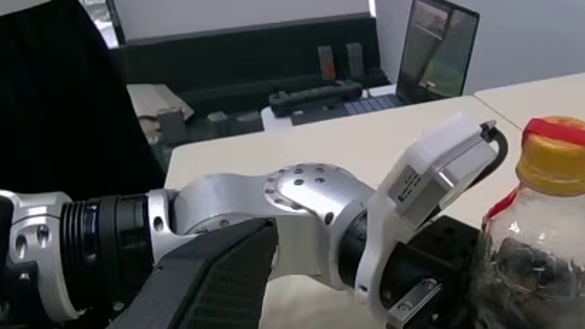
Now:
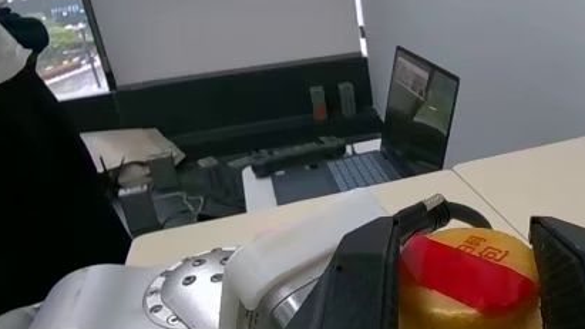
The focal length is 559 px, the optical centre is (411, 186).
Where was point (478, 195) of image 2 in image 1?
[502, 117]
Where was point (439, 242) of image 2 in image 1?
moved
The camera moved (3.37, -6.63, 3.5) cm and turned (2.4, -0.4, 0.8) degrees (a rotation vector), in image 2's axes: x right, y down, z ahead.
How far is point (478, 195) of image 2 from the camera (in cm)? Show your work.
Match in image 1: (502, 117)
Lens distortion: small
With the camera's turn undone = (502, 117) rotated by (-2.4, 0.4, -0.8) degrees = (505, 139)
Parallax in y = 139 − 195 = -56 px
Pixels from centre = 139 − 186 = -47 px
Depth = (focal length × move down − pixels from centre × move ahead) / parallax = (559 × (-6.63) − (-47) × 3.5) / (-56) = (-3706.17 − (-164.5)) / (-56) = -3541.67 / (-56) = 63.2 cm
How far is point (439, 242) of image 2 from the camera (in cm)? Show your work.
Match in image 1: it moved, so can't triangulate
Estimated depth ≈ 10.2 cm
